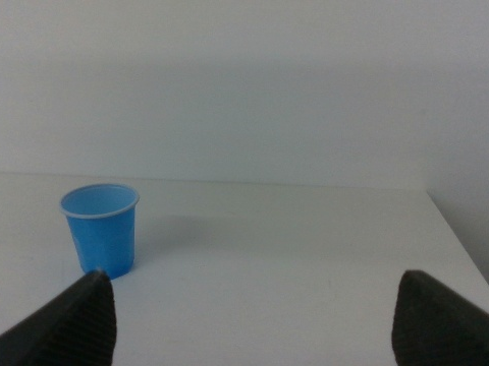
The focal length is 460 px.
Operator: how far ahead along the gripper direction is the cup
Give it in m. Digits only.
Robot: 0.271
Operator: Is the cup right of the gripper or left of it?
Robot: left
